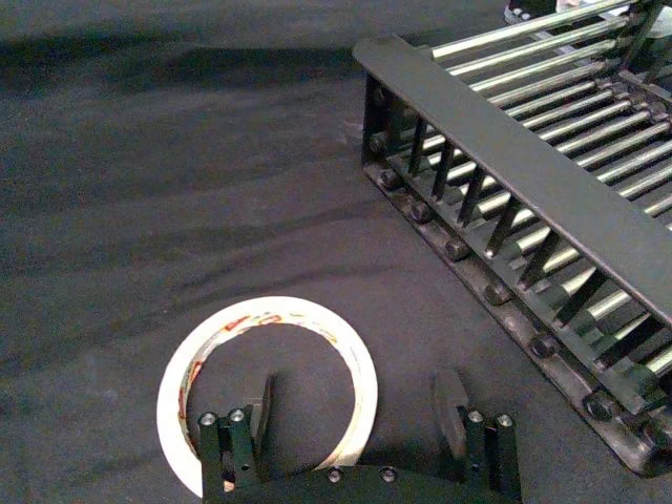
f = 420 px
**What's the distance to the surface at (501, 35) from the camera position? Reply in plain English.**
In camera coordinates, the surface at (501, 35) has a depth of 241 mm.

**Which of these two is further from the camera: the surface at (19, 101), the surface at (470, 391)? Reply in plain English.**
Given the surface at (19, 101) and the surface at (470, 391), the farther one from the lens is the surface at (19, 101).

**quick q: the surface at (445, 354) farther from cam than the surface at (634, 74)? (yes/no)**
No.

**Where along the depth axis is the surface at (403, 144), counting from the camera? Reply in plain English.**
Seen from the camera, the surface at (403, 144) lies at a depth of 256 mm.

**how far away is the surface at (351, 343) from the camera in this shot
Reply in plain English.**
Seen from the camera, the surface at (351, 343) lies at a depth of 191 mm.

